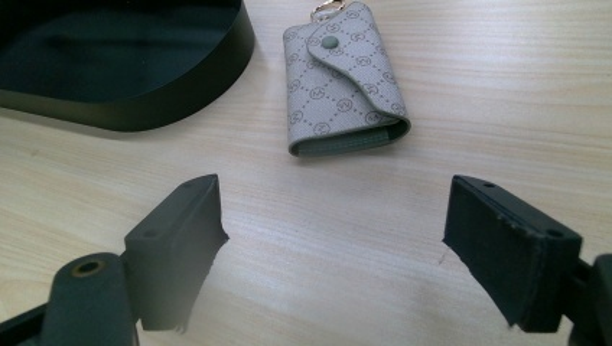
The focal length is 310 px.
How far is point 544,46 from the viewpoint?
191 millimetres

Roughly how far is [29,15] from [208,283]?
1.229 feet

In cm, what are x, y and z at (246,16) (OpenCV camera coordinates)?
(-4.3, -11.4, 22.8)

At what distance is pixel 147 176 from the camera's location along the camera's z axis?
0.19 metres

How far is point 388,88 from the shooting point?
0.16m

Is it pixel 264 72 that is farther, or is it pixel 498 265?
pixel 264 72

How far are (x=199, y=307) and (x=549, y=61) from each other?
236 millimetres

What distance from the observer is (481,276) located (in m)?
0.08

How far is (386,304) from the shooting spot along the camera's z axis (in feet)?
0.43

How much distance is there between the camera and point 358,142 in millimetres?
171

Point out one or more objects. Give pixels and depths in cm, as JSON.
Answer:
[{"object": "pouch", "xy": [347, 80], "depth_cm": 17.5}]

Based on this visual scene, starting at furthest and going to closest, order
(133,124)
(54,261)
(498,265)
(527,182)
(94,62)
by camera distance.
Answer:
1. (94,62)
2. (133,124)
3. (54,261)
4. (527,182)
5. (498,265)

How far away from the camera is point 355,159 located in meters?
0.17

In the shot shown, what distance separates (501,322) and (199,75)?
8.04 inches

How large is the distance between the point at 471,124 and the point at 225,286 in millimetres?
154

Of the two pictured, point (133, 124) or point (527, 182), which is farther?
point (133, 124)

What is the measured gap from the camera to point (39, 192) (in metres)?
0.20

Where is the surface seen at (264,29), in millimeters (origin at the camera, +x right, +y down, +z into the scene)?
(-33, -117, 255)
